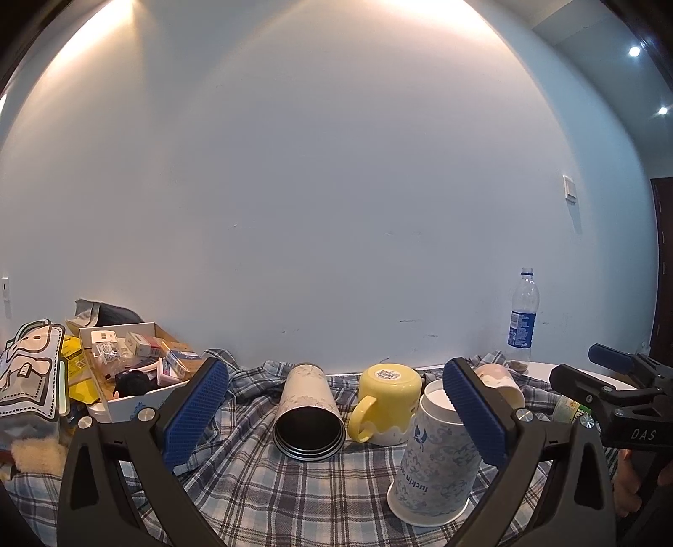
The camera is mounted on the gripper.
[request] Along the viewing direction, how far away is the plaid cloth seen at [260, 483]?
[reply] about 20.7 cm
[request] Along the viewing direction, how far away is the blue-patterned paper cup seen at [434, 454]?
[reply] about 13.6 cm
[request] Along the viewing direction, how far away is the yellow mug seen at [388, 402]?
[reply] about 28.5 cm
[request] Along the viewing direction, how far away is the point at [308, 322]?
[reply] about 50.4 cm
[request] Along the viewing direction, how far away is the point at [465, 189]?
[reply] about 53.1 cm
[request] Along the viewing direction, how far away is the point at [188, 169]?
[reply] about 43.4 cm
